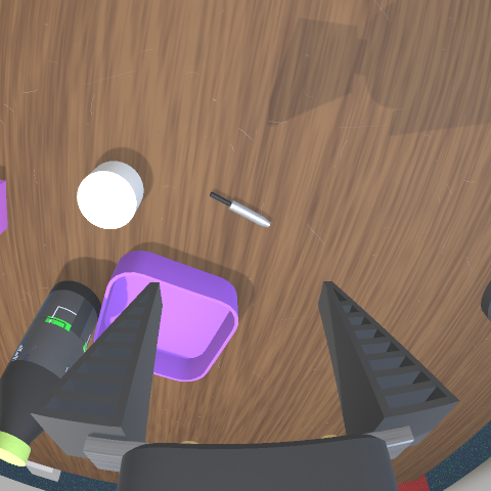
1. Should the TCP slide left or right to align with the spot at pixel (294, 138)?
Right.
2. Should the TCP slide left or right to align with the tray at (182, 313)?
Left.
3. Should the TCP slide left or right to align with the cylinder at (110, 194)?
Left.
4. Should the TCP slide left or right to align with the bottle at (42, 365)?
Left.
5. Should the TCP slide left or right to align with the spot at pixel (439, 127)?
Right.
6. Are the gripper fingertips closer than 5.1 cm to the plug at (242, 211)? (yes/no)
No.
